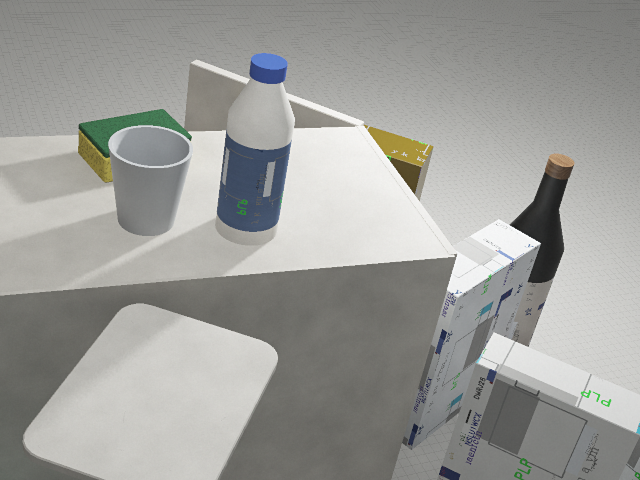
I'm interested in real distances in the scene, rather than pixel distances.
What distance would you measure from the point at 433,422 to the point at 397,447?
0.110 meters

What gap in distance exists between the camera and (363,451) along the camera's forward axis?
3.363 ft

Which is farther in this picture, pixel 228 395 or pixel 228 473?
pixel 228 473

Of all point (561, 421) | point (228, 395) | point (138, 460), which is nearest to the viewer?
point (138, 460)

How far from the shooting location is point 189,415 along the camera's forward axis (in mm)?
702

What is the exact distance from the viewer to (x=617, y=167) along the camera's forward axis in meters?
1.795

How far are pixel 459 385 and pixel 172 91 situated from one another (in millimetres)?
874

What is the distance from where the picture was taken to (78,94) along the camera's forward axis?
5.572 feet

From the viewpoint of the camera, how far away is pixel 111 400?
0.701 meters

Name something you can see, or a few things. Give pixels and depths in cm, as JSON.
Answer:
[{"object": "cup", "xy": [148, 186], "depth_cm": 81.0}]

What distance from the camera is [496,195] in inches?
64.61

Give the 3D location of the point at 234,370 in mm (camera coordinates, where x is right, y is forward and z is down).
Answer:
(-66, 747, 100)

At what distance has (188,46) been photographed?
1930 millimetres

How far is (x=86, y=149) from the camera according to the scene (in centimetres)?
91.9

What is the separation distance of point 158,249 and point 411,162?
1.617ft

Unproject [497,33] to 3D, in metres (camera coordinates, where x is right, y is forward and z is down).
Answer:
(0.410, 2.252, -0.477)

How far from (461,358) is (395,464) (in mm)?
141
